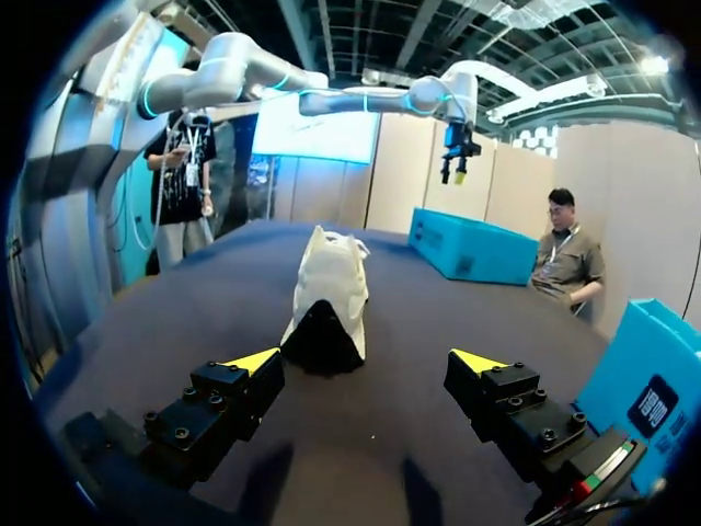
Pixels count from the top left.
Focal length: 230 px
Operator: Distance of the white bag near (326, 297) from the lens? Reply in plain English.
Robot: It's roughly 0.6 feet from the lens.
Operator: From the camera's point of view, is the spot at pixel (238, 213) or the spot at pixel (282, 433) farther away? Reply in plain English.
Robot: Probably the spot at pixel (238, 213).
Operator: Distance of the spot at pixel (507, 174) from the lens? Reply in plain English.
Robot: It's about 6.9 feet away.
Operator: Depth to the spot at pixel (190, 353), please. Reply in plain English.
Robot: About 0.6 feet from the camera.
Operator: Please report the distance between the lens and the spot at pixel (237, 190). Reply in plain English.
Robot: About 6.6 feet.
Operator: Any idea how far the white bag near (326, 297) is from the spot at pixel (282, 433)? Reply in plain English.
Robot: I get 0.4 feet.
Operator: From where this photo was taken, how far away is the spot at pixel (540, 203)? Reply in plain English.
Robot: It's roughly 6.4 feet from the lens.
